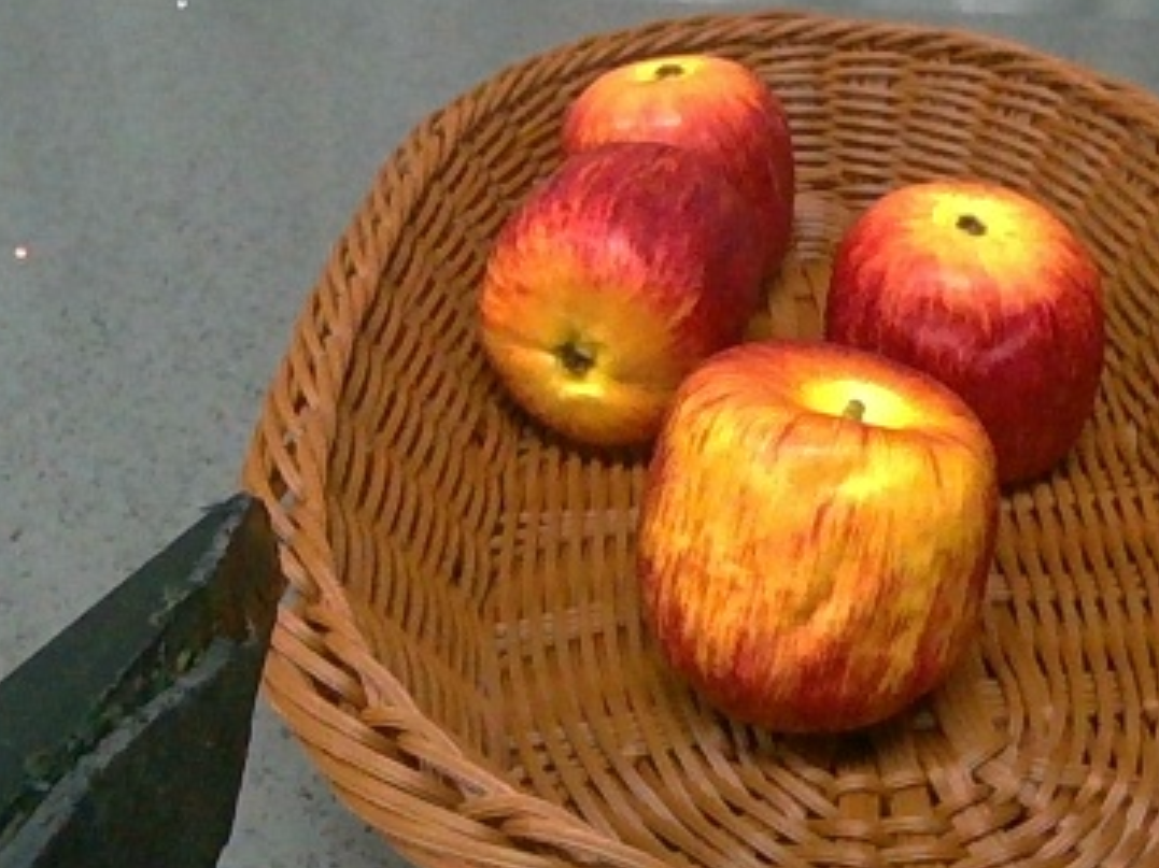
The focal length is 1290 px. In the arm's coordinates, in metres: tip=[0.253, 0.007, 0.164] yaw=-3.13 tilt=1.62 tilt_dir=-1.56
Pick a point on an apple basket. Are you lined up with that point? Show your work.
Apple basket: at (1138, 805)
Where the gripper would land, going straight down: below the picture
Gap right in the picture: about 0.079 m
Gap up in the picture: about 0.083 m
Picture right, in the arm's axes = (cos(yaw), sin(yaw)) = (cos(-3.13), sin(-3.13)) = (-1.000, -0.012)
Picture up, in the arm's axes = (-sin(yaw), cos(yaw)) = (0.012, -1.000)
Move = gap right * picture right + gap up * picture up = 0.079 * (-1.000, -0.012) + 0.083 * (0.012, -1.000) = (-0.078, -0.084) m
New position = tip + move = (0.253, 0.007) + (-0.078, -0.084) = (0.175, -0.077) m
Length of the move = sqrt((-0.078)^2 + (-0.084)^2) = 0.115 m
Lined up (within 0.02 m)? 0.115 >= 0.02, so no
